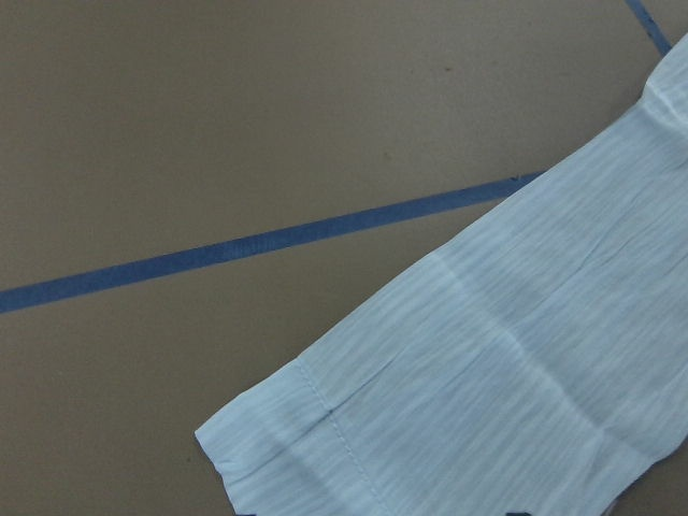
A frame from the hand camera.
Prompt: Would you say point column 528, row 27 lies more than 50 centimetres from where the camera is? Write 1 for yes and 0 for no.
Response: 0

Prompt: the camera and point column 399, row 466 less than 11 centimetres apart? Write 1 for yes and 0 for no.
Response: 0

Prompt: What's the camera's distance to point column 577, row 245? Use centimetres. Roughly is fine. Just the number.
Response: 24

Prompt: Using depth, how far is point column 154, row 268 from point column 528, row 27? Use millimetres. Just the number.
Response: 254

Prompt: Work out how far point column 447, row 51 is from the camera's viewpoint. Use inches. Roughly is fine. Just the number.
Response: 11

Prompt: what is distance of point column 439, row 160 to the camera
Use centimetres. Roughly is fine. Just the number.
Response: 26

